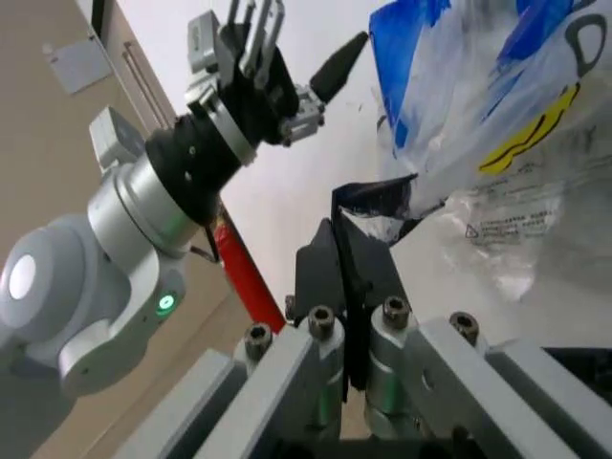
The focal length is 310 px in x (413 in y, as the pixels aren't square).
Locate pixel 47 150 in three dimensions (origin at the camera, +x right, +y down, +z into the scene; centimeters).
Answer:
(-138.1, -32.9, 166.9)

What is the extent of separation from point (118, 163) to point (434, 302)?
21.18 inches

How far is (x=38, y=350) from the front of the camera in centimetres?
22.8

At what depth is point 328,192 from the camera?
64.2 centimetres

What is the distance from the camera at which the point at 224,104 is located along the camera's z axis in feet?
0.763

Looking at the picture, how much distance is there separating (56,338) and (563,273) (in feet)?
1.650

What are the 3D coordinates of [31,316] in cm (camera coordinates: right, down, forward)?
(-18.6, 4.4, 21.2)

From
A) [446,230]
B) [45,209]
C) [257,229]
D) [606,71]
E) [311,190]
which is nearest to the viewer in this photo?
[606,71]

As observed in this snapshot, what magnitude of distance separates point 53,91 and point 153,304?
6.793 ft

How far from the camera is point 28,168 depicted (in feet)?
5.286

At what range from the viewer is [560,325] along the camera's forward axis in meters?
0.448

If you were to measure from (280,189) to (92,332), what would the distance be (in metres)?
0.530

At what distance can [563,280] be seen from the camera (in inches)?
14.39

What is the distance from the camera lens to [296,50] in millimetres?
544

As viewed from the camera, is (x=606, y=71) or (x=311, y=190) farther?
(x=311, y=190)

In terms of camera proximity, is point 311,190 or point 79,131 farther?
point 79,131

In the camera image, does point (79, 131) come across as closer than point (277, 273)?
No

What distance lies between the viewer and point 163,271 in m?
0.235

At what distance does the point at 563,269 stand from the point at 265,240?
2.120 ft

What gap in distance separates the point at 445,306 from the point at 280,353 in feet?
1.873

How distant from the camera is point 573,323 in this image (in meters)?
0.437

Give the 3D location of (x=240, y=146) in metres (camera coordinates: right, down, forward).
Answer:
(-0.048, -0.050, 0.243)

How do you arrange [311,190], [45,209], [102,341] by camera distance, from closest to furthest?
[102,341], [311,190], [45,209]
